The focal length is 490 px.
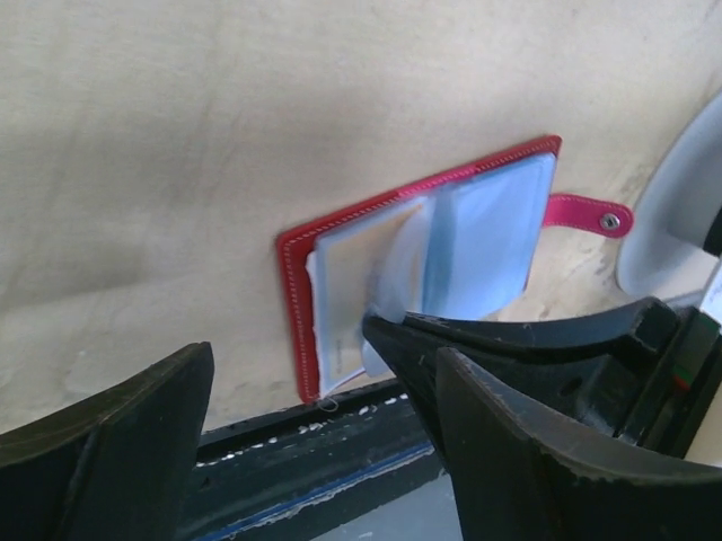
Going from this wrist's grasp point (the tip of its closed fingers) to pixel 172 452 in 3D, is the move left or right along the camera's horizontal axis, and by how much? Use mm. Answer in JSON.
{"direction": "left", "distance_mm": 32}

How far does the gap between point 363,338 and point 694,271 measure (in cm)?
43.8

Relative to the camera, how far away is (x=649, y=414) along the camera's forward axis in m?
0.131

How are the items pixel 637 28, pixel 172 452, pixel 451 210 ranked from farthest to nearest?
1. pixel 637 28
2. pixel 451 210
3. pixel 172 452

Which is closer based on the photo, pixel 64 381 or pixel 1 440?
pixel 1 440

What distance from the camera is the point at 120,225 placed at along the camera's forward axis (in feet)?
0.485

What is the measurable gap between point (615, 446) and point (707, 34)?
12.43 inches

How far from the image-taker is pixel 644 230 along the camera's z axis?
0.379 m

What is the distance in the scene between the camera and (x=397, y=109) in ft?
0.612

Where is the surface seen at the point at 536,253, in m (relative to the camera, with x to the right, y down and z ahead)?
(0.110, -0.011, 0.308)

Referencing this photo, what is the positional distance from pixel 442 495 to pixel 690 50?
366mm

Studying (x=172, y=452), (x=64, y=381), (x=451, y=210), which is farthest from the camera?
(x=451, y=210)

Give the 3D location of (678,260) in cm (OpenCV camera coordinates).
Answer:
(29.8, -0.9, 46.0)

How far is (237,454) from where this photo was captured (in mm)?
236

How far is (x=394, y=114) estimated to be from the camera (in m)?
0.187

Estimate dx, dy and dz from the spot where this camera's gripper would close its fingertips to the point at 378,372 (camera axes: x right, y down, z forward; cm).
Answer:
(2.1, 2.9, 11.2)

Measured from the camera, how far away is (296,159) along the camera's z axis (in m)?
0.172

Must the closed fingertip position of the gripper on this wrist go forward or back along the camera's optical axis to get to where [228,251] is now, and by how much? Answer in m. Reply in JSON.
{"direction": "forward", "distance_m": 0.028}

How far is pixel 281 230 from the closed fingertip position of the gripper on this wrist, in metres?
0.058

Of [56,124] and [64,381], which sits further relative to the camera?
[64,381]

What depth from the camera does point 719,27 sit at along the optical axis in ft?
0.958

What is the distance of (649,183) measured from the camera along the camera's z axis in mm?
345

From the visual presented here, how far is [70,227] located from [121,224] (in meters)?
0.014

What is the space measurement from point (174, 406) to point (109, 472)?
0.031 m

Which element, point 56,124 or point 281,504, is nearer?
point 56,124

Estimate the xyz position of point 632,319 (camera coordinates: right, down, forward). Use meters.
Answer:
(0.083, 0.015, 0.150)

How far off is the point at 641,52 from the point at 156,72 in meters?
0.249
